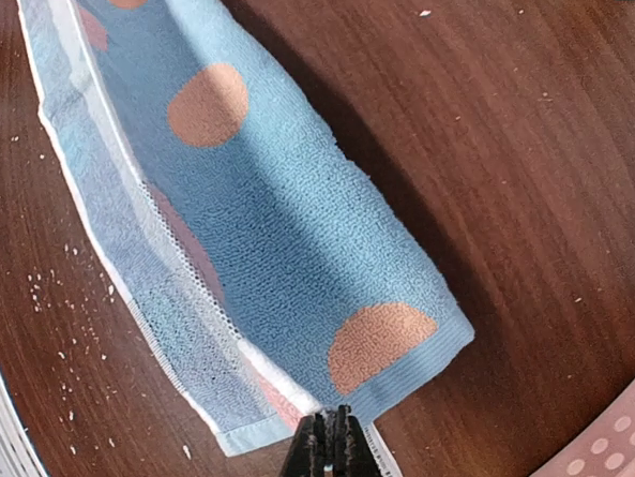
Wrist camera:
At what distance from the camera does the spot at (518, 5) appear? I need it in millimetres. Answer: 145 millimetres.
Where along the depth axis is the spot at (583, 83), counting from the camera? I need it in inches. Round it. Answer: 5 inches.
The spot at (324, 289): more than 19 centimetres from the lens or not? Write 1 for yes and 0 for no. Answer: 0
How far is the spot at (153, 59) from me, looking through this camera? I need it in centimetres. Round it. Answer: 17 centimetres.
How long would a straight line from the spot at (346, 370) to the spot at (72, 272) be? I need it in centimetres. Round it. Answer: 18 centimetres.
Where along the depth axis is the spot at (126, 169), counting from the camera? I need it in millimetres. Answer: 183 millimetres.
